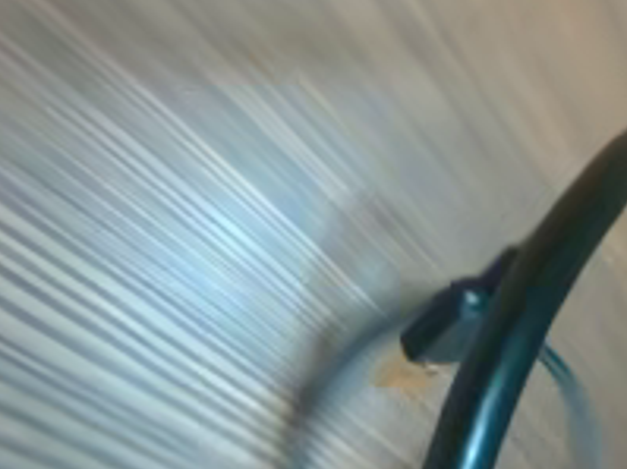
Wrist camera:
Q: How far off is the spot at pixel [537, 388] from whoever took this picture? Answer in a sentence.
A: Along the camera's viewing axis, the spot at pixel [537, 388] is 17.2 inches out.
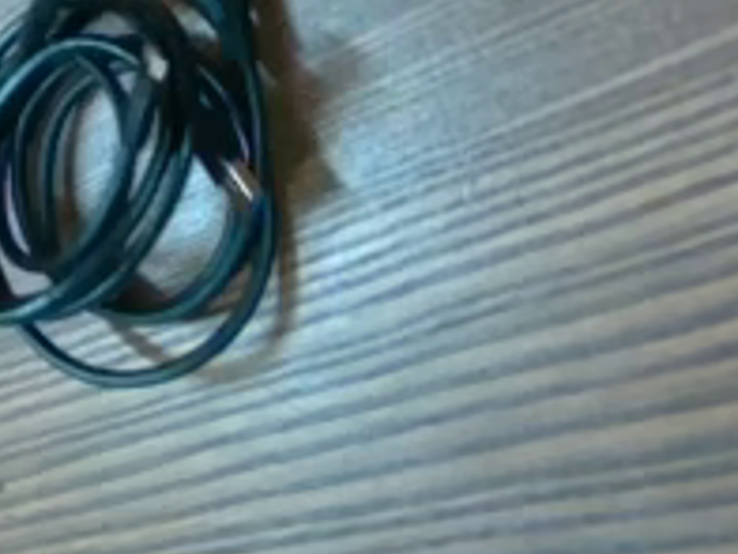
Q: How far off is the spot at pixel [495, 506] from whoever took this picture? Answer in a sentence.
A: Along the camera's viewing axis, the spot at pixel [495, 506] is 12.5 inches out.
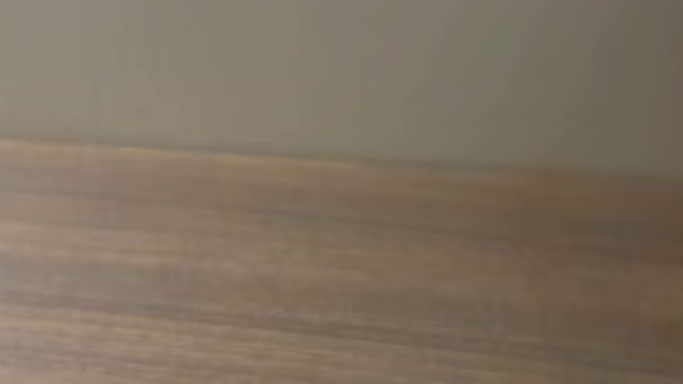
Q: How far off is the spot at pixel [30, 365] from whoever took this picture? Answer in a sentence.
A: Along the camera's viewing axis, the spot at pixel [30, 365] is 15.1 inches out.
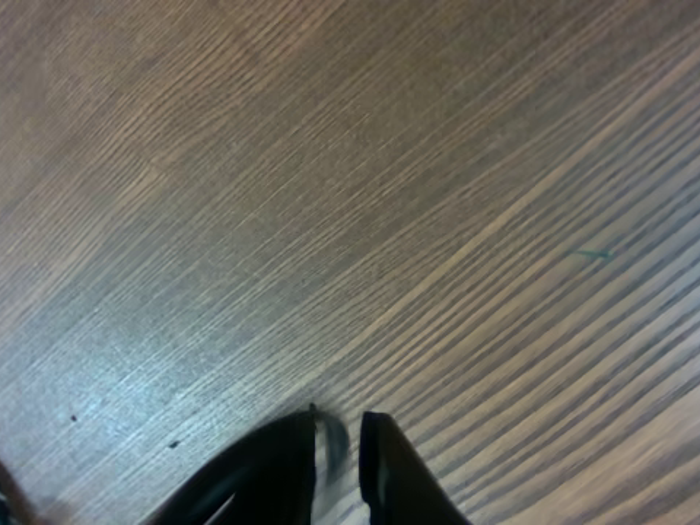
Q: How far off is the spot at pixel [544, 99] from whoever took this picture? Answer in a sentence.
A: Along the camera's viewing axis, the spot at pixel [544, 99] is 8.0 inches out.
